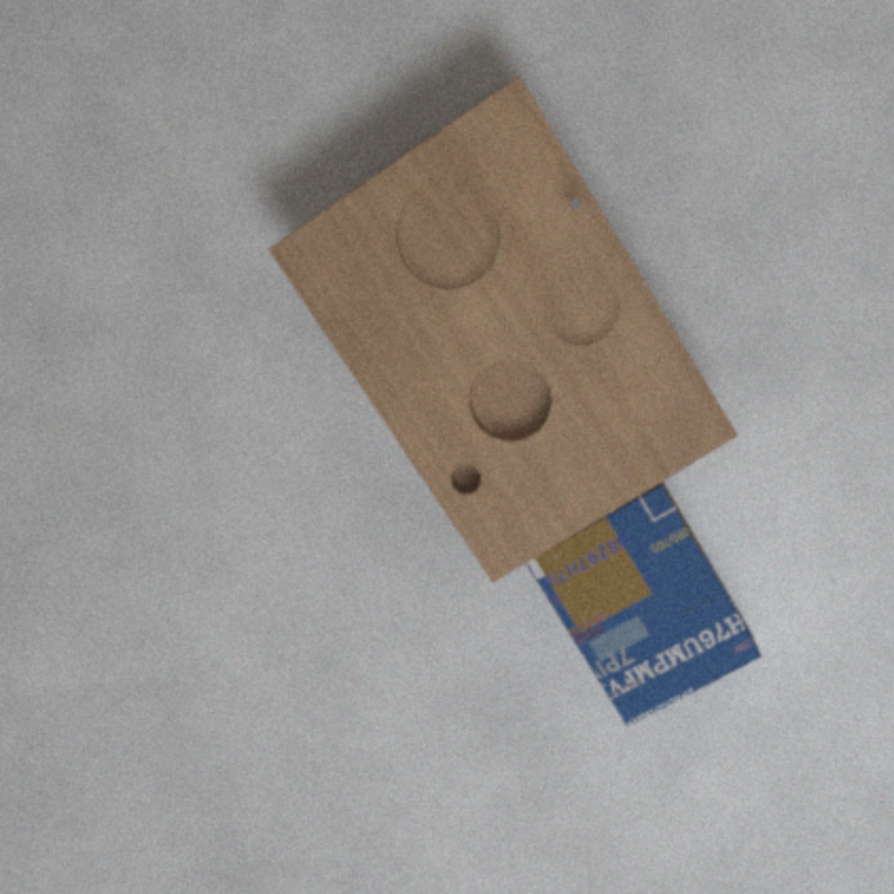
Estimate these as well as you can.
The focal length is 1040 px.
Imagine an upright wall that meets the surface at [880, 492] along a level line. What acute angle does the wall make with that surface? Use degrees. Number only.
90
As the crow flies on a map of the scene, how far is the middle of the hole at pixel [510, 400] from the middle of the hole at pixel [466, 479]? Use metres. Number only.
0.041
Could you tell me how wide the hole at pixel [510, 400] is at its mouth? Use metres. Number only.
0.036
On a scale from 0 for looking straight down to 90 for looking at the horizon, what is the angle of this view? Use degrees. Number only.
13
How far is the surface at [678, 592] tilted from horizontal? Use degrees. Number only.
0
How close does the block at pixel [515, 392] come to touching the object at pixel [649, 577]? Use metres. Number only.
0.005
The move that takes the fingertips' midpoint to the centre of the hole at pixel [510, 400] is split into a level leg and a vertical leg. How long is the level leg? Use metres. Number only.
0.029
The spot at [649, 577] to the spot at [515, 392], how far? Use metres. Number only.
0.111
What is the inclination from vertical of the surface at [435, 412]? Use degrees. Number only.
90
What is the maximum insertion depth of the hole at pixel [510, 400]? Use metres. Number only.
0.011
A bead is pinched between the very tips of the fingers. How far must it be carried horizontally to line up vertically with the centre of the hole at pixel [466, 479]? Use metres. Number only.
0.070
